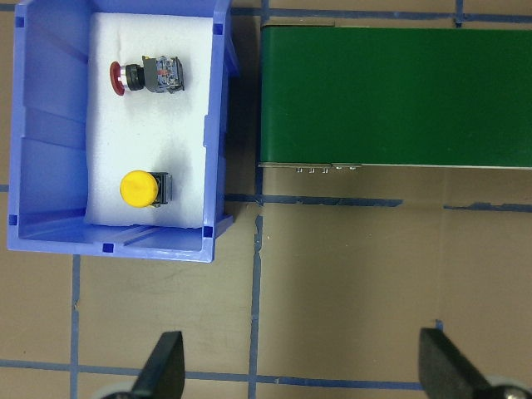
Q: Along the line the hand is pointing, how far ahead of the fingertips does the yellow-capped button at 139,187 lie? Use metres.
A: I'd say 0.235 metres.
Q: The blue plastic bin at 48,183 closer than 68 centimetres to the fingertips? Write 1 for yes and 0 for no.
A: 1
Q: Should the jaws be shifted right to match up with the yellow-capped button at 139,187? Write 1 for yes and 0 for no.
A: 0
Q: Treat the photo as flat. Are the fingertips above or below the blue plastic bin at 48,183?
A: The fingertips appear below the blue plastic bin at 48,183 in the photo.
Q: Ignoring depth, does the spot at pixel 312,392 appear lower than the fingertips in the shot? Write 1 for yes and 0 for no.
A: 1.
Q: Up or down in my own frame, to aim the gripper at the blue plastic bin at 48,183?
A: The gripper should go up.
